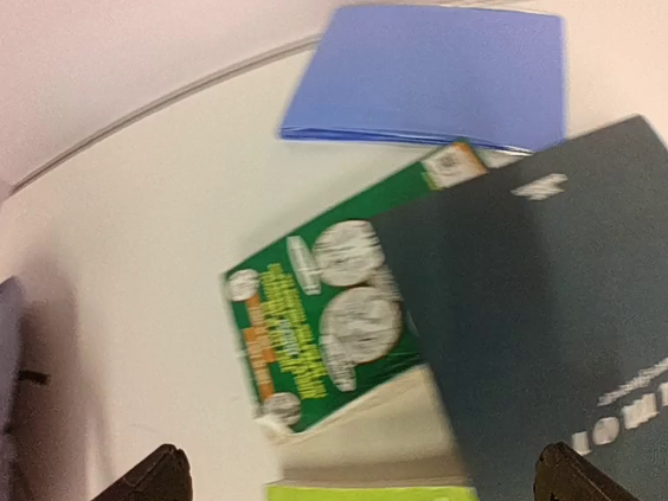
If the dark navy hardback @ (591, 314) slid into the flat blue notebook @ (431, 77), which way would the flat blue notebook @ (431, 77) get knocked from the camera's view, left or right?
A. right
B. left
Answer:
B
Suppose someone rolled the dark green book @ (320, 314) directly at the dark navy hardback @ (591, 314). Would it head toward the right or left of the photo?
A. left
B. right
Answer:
B
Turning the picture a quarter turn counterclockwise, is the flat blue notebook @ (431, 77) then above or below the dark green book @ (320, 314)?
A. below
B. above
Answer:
B
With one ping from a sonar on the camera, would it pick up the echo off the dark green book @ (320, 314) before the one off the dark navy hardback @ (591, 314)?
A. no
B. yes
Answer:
A
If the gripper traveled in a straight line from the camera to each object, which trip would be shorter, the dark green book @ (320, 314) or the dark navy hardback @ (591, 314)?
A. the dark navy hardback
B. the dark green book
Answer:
A
